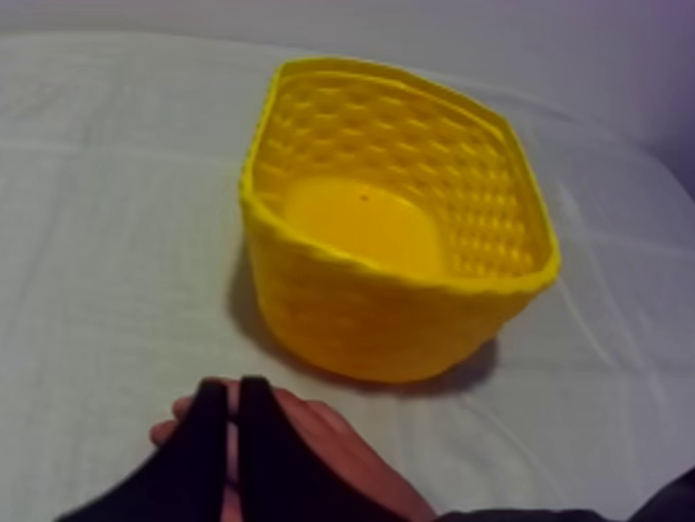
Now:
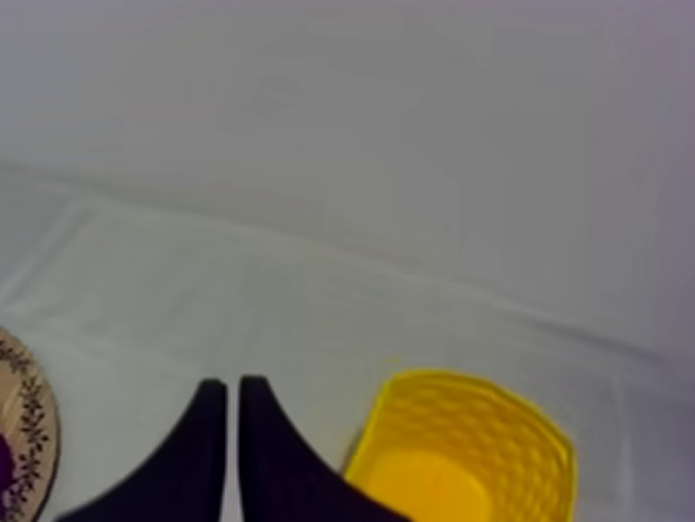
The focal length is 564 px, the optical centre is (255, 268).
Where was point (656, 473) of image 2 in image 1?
[599, 204]
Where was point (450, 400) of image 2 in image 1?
[355, 98]
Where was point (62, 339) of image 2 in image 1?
out of view
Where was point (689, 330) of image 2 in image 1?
[588, 84]
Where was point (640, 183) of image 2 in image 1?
out of view
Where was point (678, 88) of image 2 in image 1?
out of view
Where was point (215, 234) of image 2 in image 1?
[78, 44]
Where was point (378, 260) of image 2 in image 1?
[250, 44]
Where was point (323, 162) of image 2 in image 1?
out of view
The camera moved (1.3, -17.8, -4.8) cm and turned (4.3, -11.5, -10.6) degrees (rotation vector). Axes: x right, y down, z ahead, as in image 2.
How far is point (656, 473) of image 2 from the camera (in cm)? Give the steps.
Same point in image 1: (599, 204)
Lens distortion: too large to triangulate
Depth by eye: about 46.2 cm
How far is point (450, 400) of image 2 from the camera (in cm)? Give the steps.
Same point in image 1: (355, 98)
Lens distortion: too large to triangulate
Depth by eye: about 42.4 cm
